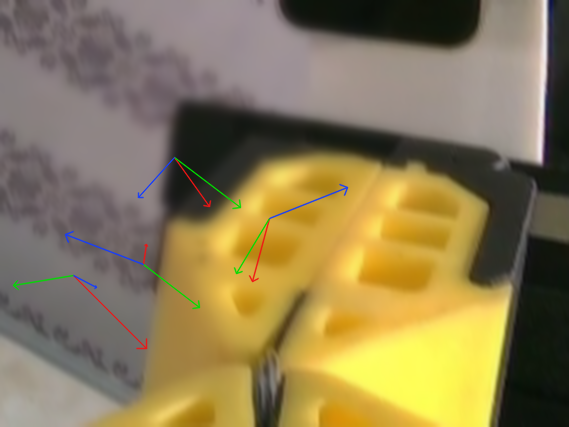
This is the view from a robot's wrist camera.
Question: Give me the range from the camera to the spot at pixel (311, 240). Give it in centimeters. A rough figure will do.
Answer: 13 cm, roughly.

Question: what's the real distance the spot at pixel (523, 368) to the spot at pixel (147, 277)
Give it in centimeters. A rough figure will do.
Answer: That's roughly 60 cm.

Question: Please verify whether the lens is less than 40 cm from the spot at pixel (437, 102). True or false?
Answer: True.

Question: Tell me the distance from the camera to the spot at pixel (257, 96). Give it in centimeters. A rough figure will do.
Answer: Roughly 68 cm.

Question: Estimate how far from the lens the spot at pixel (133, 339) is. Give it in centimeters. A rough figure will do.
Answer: It's about 77 cm away.

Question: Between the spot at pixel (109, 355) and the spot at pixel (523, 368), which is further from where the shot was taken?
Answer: The spot at pixel (109, 355) sits farther back.

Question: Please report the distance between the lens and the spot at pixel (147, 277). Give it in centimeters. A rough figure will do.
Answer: I'd estimate 75 cm.

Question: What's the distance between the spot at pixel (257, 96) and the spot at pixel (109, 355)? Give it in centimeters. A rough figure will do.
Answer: Around 27 cm, point to point.

